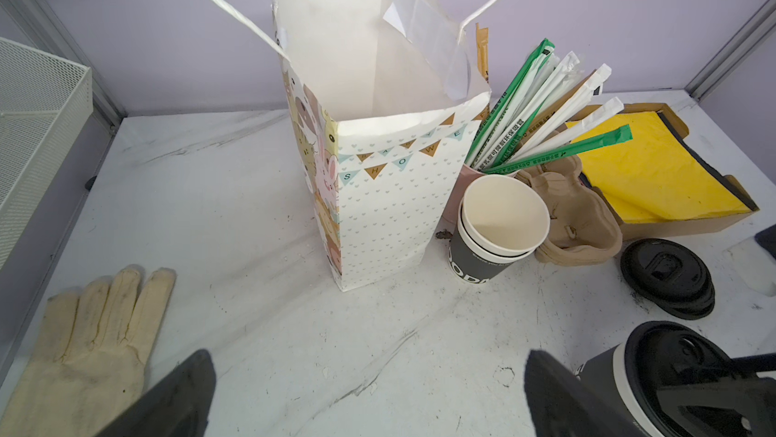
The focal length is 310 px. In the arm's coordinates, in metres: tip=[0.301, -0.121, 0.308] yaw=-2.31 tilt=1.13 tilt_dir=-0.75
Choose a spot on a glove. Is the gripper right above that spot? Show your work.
Glove: at (82, 379)
Going straight down, the gripper lands at: (362, 429)
Gap right in the picture ≈ -0.300 m
Gap up in the picture ≈ 0.042 m
Picture right, in the arm's axes = (cos(yaw), sin(yaw)) = (cos(-2.31), sin(-2.31)) = (-0.674, -0.739)
Picture up, in the arm's axes = (-sin(yaw), cos(yaw)) = (0.739, -0.674)
Move = gap right * picture right + gap up * picture up = -0.300 * (-0.674, -0.739) + 0.042 * (0.739, -0.674) = (0.233, 0.193) m
New position = tip + move = (0.301, -0.121) + (0.233, 0.193) = (0.534, 0.072) m
Distance to move = sqrt(0.233^2 + 0.193^2) = 0.303 m
Lined up (within 0.02 m)? 0.303 >= 0.02, so no
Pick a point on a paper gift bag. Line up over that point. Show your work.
Paper gift bag: at (386, 85)
Going straight down, the gripper lands at: (362, 429)
Gap right in the picture ≈ 0.026 m
Gap up in the picture ≈ 0.331 m
Picture right, in the arm's axes = (cos(yaw), sin(yaw)) = (cos(-2.31), sin(-2.31)) = (-0.674, -0.739)
Picture up, in the arm's axes = (-sin(yaw), cos(yaw)) = (0.739, -0.674)
Move = gap right * picture right + gap up * picture up = 0.026 * (-0.674, -0.739) + 0.331 * (0.739, -0.674) = (0.227, -0.242) m
New position = tip + move = (0.301, -0.121) + (0.227, -0.242) = (0.528, -0.363) m
Distance to move = sqrt(0.227^2 + (-0.242)^2) = 0.332 m
Lined up to begin with (within 0.02 m)? 0.332 >= 0.02, so no
